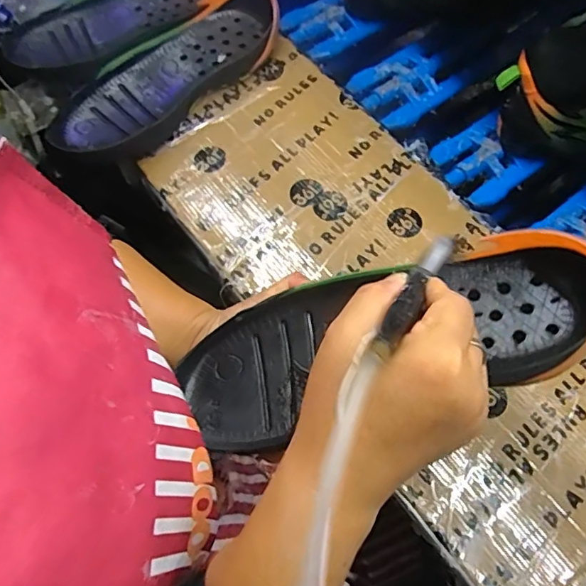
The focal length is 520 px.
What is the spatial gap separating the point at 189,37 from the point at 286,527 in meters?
0.554

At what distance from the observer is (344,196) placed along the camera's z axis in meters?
0.538

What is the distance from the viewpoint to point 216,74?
58.9 centimetres

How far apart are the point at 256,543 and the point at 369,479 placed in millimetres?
57

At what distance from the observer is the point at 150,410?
0.264m

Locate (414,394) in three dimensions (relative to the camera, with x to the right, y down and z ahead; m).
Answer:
(0.049, 0.041, 0.207)

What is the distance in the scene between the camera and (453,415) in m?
0.212

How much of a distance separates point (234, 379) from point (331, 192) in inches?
9.81

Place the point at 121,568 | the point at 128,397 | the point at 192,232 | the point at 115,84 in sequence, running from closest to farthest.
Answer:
the point at 121,568
the point at 128,397
the point at 192,232
the point at 115,84

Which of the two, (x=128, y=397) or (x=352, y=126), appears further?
(x=352, y=126)

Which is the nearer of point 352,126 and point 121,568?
point 121,568

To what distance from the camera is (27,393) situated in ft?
0.678

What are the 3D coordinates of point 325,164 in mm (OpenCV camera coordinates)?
(35, -136, 554)

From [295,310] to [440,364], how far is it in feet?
0.584

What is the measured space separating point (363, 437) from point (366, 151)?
40.6 centimetres

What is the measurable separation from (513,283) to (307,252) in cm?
22.6

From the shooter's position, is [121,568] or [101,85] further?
[101,85]

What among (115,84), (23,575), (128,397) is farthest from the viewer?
(115,84)

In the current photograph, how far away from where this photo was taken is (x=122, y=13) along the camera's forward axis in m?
0.641

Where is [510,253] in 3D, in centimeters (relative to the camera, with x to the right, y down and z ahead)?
(14.0, -2.6, 33.0)

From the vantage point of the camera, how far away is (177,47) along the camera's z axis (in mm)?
599

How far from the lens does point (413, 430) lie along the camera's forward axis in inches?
8.42

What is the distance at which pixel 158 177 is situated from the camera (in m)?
0.554
